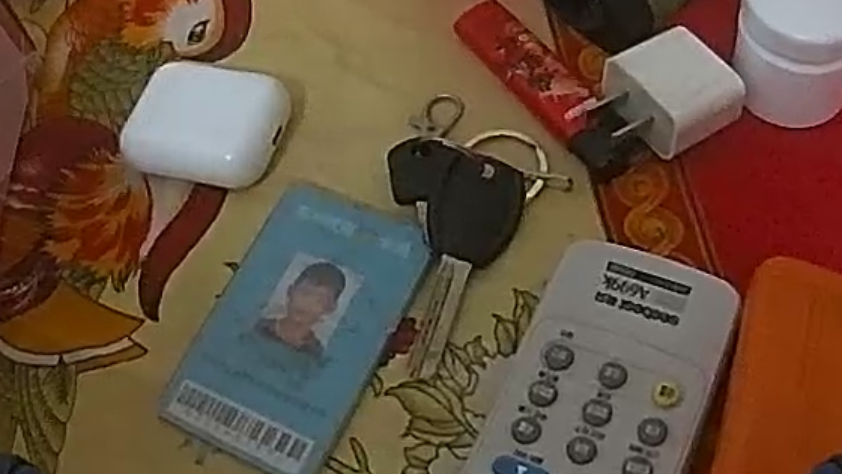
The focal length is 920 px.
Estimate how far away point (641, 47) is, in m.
0.284
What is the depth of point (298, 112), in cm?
32.8
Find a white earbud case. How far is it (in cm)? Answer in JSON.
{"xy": [203, 121], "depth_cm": 31.5}
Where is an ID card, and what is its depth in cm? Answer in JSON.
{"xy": [289, 352], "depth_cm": 26.8}
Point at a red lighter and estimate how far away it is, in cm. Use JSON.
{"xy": [533, 68], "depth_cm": 30.3}
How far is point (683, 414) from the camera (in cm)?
22.5
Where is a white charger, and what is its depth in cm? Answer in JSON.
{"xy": [666, 97], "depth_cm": 27.3}
